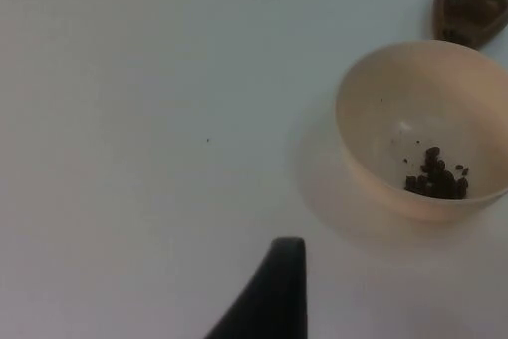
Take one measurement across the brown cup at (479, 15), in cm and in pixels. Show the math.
True size ≈ 7.0 cm
Endpoints: (433, 3), (507, 23)
Size in pixels = √((507 - 433)² + (23 - 3)²) = 77 px
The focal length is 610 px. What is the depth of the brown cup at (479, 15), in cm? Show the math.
Distance = focal length × true size / size in pixels = 610 × 7.0 / 77 = 55.5 cm
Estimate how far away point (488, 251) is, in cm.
43.2
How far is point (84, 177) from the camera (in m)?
0.456
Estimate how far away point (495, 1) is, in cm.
58.0
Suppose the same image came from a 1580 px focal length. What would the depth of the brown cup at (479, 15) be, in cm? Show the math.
Distance = focal length × true size / size in pixels = 1580 × 7.0 / 77 = 143.6 cm
